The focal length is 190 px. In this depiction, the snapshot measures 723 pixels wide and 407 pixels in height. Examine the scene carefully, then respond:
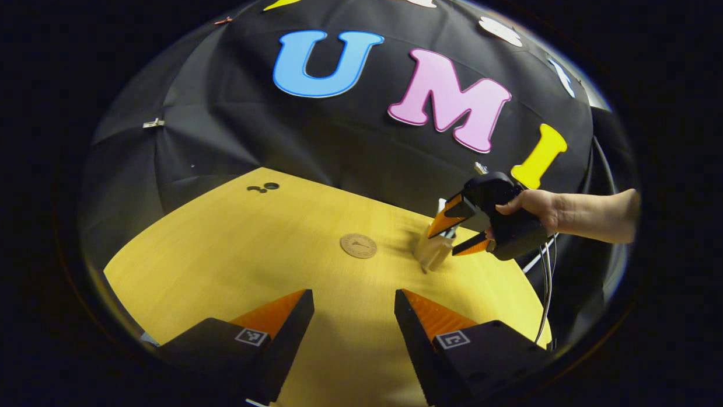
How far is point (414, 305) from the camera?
0.12m

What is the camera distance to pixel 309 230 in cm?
41.2

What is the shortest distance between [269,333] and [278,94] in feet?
2.12

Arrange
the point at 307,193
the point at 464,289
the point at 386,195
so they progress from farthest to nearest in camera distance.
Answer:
the point at 386,195 > the point at 307,193 > the point at 464,289

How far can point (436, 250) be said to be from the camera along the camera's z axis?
0.39 meters

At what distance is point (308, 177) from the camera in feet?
2.17

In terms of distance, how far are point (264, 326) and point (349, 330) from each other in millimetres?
179

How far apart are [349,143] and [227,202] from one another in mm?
409

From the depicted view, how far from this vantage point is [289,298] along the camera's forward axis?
12.7 cm

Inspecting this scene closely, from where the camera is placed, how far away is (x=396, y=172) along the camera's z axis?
612 millimetres

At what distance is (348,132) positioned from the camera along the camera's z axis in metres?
0.54

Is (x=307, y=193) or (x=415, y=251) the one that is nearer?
(x=415, y=251)

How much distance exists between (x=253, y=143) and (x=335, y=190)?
364 mm

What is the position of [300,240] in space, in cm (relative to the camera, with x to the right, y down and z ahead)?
(-12.8, 8.8, 36.8)

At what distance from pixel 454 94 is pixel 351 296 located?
63.7 centimetres

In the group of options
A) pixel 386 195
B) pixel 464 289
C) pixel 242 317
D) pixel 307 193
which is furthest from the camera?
pixel 386 195

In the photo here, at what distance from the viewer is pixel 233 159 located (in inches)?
22.21

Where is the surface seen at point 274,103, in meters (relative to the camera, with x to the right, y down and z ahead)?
(-0.275, -0.368, 0.474)

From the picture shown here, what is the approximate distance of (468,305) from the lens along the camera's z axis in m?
0.30

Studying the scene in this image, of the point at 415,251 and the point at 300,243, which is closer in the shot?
the point at 300,243

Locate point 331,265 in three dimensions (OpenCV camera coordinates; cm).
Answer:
(-5.6, 13.2, 33.1)

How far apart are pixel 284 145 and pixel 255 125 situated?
0.14 meters

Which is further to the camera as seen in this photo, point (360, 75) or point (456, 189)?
point (456, 189)
